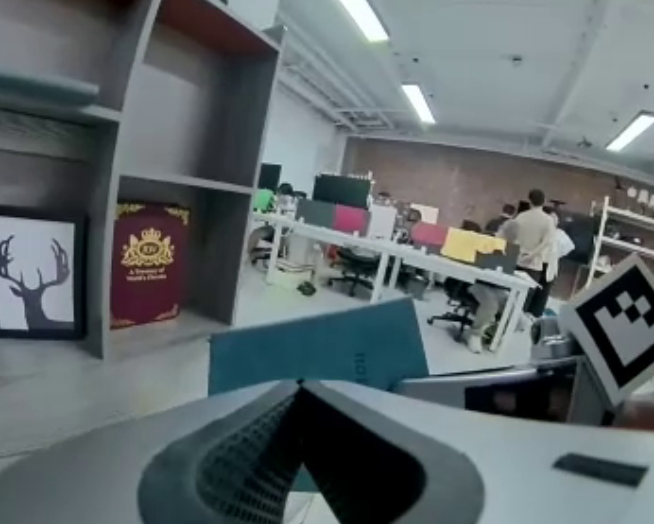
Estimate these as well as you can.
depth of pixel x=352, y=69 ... 3.3 metres
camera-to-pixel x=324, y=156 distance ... 5.0 metres
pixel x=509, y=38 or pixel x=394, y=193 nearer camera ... Pixel x=509, y=38
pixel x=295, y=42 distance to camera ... 2.6 metres
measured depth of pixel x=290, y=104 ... 4.1 metres
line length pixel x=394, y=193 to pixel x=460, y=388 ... 5.3 metres
